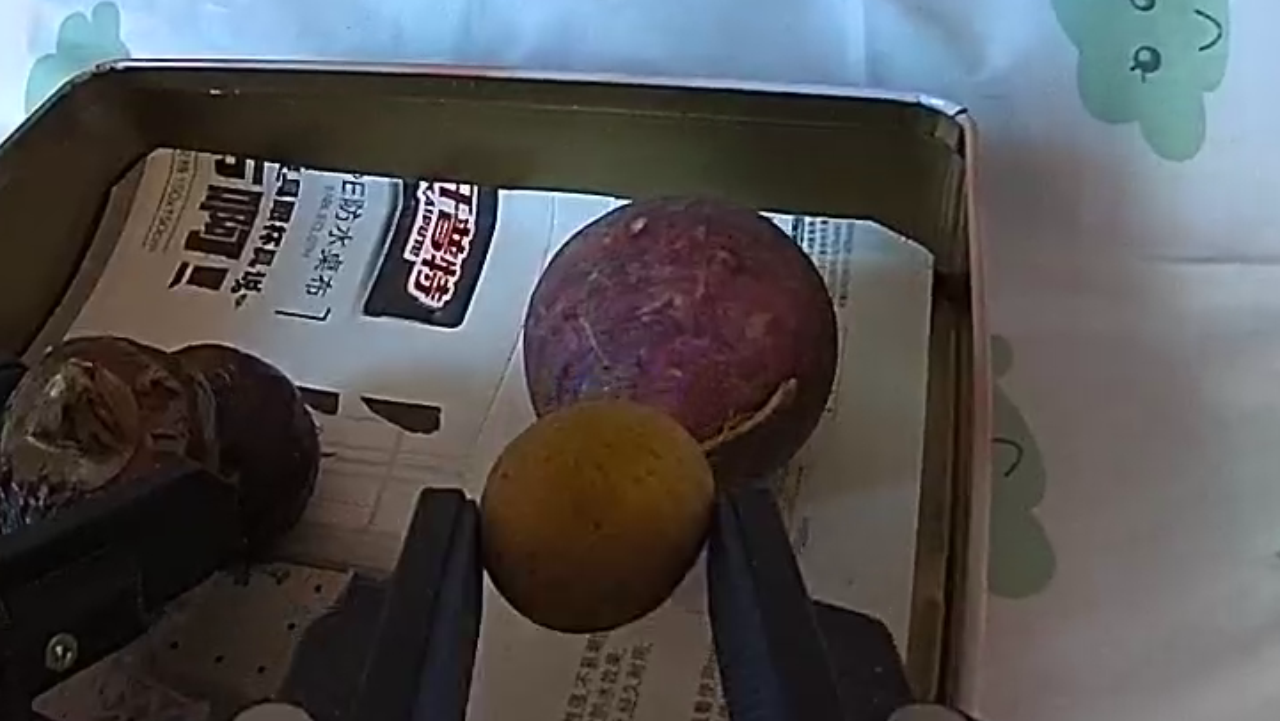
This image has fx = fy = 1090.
Looking at the brownish fruit at (595, 505), how wide is it?
1: 52 mm 2: 25 mm 3: 12 mm
2: 25 mm
